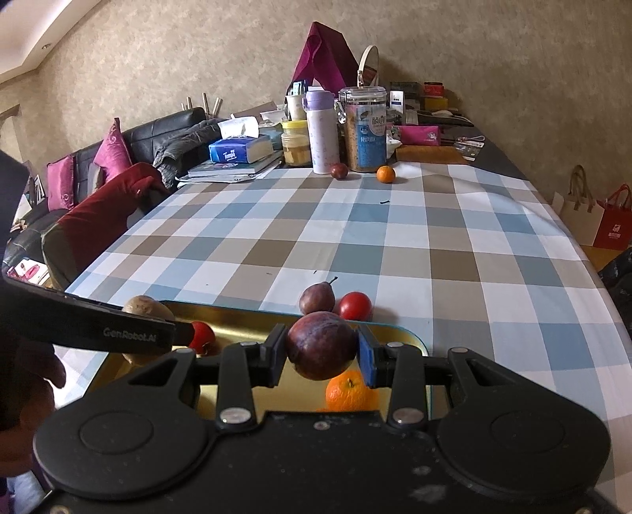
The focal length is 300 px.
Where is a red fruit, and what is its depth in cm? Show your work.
Pixel: (354, 306)
Endpoints: (338, 304), (372, 307)
Size in pixels = sqrt((372 - 338)**2 + (307 - 304)**2) = 34 px
Real size ~ 3.4 cm
Distance = focal length * real size / size in pixels = 300 * 3.4 / 34 = 30.0 cm
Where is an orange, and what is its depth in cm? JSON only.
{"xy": [347, 393], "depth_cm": 20.6}
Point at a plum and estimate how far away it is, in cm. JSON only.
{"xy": [321, 345], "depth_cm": 11.9}
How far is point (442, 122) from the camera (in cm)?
109.5
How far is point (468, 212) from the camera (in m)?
0.46
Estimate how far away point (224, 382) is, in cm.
6.9
